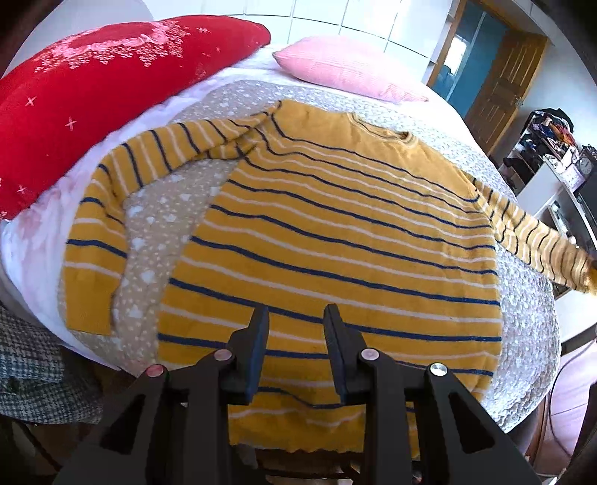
the spot at x=140, y=312 distance from lens (m):
0.143
the spot at x=297, y=308 distance from lens (m):
0.168
the spot at x=241, y=141 distance from lens (m):
0.266
the spot at x=428, y=351 distance from lens (m):
0.163
the spot at x=274, y=279 distance from lens (m):
0.177
the spot at x=190, y=98 distance from lens (m):
0.362
the spot at x=140, y=312 distance from the spot at x=241, y=141 (m):
0.230
